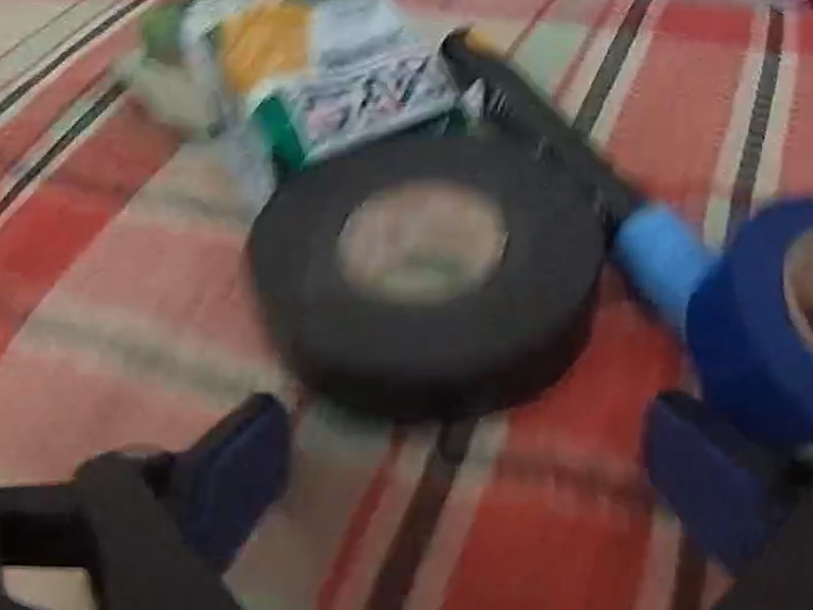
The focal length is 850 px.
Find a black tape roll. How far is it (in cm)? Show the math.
Pixel: (422, 275)
Edges: (266, 319), (603, 235)
Size in pixels = √((603 − 266)² + (319 − 235)²) = 347 px
Real size ≈ 7.1 cm
Depth = focal length × real size ÷ size in pixels = 850 × 7.1 ÷ 347 = 17.4 cm
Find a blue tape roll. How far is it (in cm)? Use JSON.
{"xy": [756, 362], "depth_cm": 13.7}
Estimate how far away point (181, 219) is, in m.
0.209
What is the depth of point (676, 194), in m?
0.207
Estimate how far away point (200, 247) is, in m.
0.200
